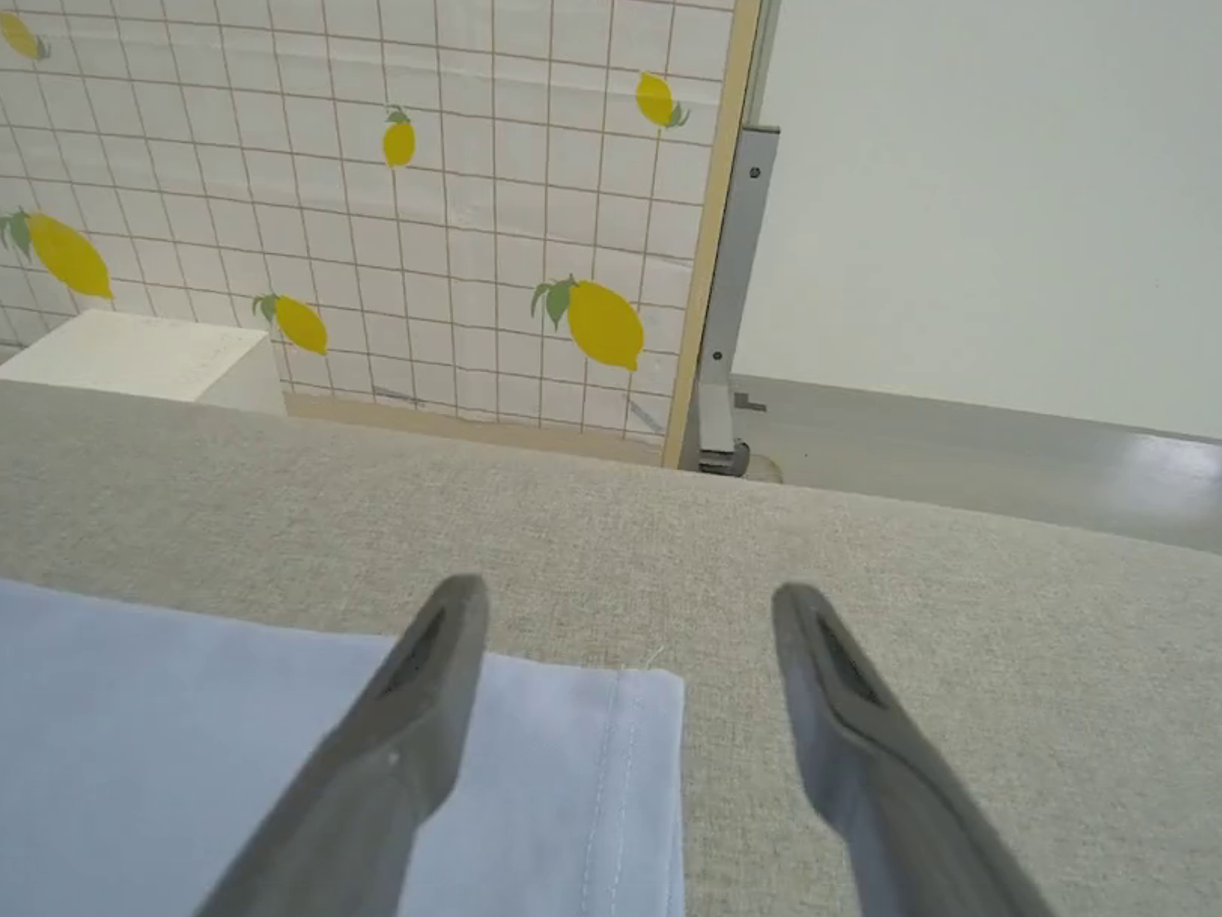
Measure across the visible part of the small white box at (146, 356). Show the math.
Real span ≈ 24.7 cm
Opposite edges: (35, 342), (275, 373)
Span in pixels = √((275 - 35)² + (373 - 342)²) = 242 px
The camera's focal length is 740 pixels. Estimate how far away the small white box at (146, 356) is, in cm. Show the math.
Distance = focal length × real span / span in pixels = 740 × 24.7 / 242 = 75.5 cm
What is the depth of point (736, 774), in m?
0.194
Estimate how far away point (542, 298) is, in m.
0.768
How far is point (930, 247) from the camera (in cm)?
86.1
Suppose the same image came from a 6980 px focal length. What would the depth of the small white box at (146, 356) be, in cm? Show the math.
Distance = focal length × real span / span in pixels = 6980 × 24.7 / 242 = 712.4 cm
